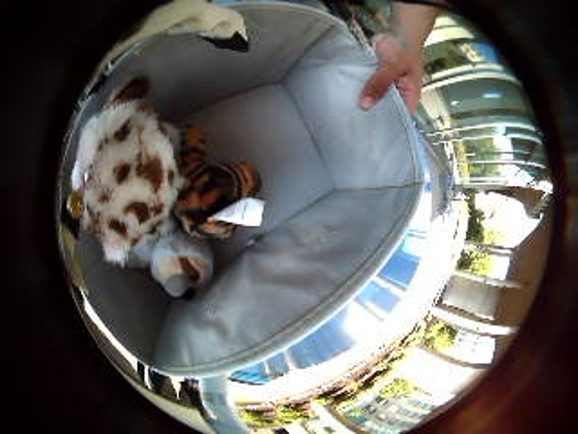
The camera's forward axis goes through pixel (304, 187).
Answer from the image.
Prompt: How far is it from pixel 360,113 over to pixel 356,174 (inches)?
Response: Close to 3.3 inches.

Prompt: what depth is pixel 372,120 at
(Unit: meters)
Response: It's 0.127 meters away.

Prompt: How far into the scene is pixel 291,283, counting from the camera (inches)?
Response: I'd estimate 3.5 inches.

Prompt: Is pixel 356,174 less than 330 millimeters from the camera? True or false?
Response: true

